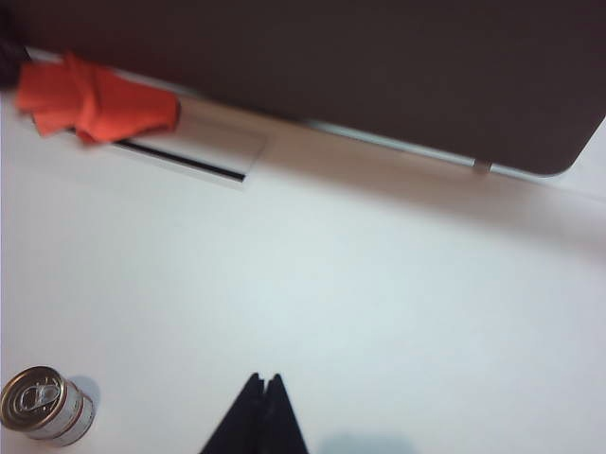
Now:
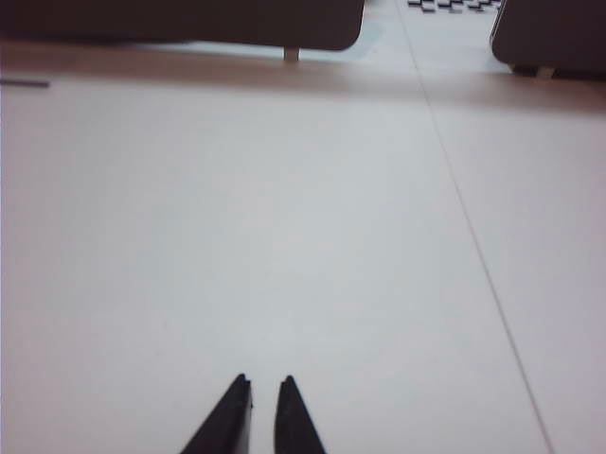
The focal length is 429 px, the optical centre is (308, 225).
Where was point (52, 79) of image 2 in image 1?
[248, 170]
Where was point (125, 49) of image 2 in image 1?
[311, 131]
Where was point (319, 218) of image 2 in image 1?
[485, 433]
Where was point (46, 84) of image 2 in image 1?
[243, 176]
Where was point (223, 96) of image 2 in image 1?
[402, 218]
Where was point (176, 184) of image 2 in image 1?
[348, 347]
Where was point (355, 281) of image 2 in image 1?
out of view
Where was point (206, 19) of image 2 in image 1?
[400, 127]
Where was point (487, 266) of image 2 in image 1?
out of view
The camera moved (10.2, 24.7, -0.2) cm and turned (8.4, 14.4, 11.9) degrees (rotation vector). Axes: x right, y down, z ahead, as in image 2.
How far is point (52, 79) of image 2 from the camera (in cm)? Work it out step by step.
Same point in image 1: (248, 170)
Lens distortion: small
Corrected for the turn = (248, 170) rotated by (-8.4, -14.4, -11.9) degrees = (129, 258)
Disparity in y = 258 − 79 = 179 px
Pixels from centre = 258 − 225 = 33 px
Depth = (focal length × move down − pixels from centre × move ahead) ÷ disparity = (429 × 24.7 − 33 × (-0.2)) ÷ 179 = (10596.3 − (-6.6)) ÷ 179 = 10602.9 ÷ 179 = 59.2 cm
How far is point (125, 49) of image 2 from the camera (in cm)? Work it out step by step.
Same point in image 1: (311, 131)
Lens distortion: small
Corrected for the turn = (311, 131) rotated by (-8.4, -14.4, -11.9) degrees = (189, 206)
Disparity in y = 206 − 49 = 157 px
Pixels from centre = 206 − 225 = -19 px
Depth = (focal length × move down − pixels from centre × move ahead) ÷ disparity = (429 × 24.7 − (-19) × (-0.2)) ÷ 157 = (10596.3 − 3.8) ÷ 157 = 10592.5 ÷ 157 = 67.5 cm
